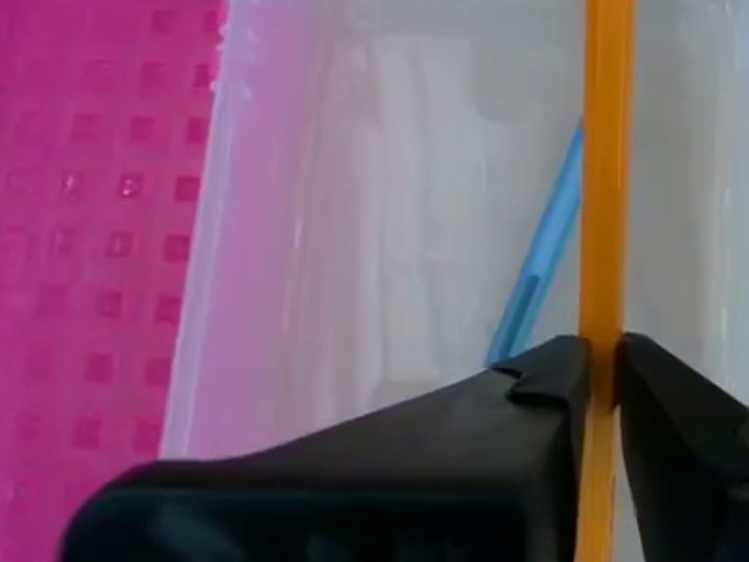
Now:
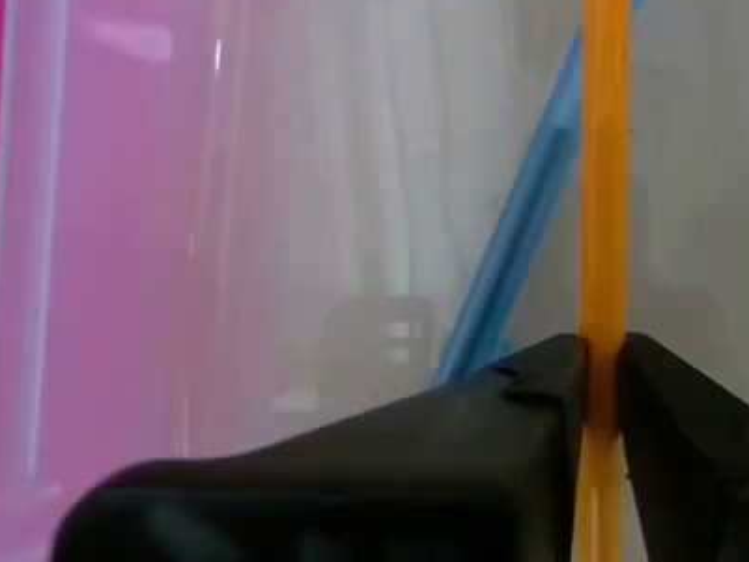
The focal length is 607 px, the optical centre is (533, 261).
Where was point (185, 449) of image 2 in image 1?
hidden
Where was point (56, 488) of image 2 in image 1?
hidden
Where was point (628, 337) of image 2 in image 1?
on the gripper
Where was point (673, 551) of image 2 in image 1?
on the gripper
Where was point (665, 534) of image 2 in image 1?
on the gripper
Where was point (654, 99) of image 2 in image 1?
hidden
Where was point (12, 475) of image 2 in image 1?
hidden
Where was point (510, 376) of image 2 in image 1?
on the gripper
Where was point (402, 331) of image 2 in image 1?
hidden
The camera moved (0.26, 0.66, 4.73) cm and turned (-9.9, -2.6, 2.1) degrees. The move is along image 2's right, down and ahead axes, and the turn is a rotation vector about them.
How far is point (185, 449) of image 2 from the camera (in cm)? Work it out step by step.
In image 1: hidden, so can't triangulate
Estimated depth ~ 11.9 cm
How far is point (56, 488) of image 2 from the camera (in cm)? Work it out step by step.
In image 1: hidden, so can't triangulate
Estimated depth ~ 12.1 cm
